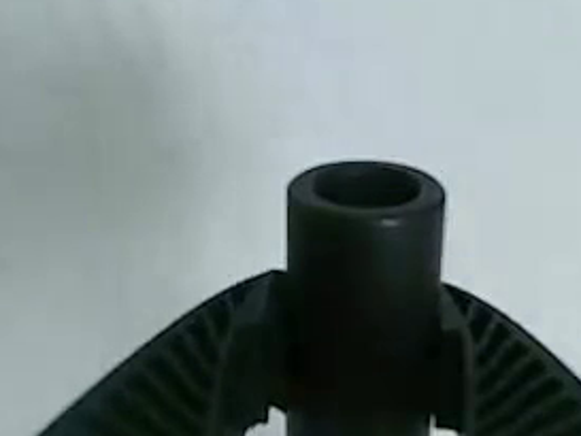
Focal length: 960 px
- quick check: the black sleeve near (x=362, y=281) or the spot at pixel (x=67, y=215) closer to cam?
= black sleeve near (x=362, y=281)
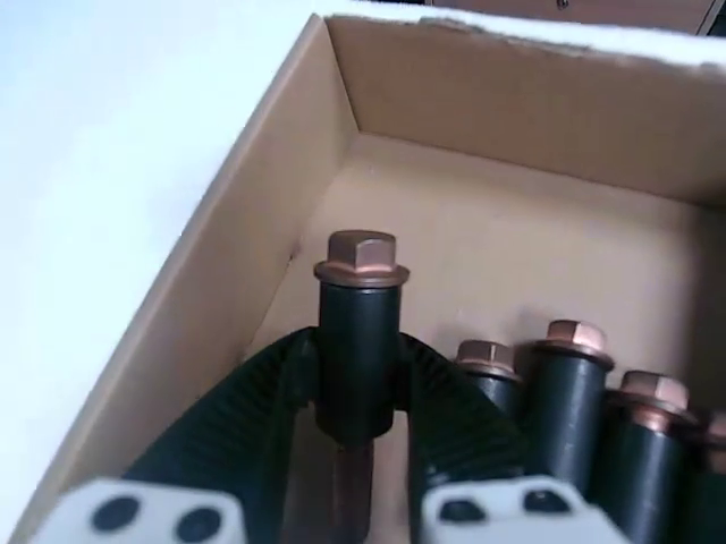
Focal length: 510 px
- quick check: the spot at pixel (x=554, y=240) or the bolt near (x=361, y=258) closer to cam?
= bolt near (x=361, y=258)
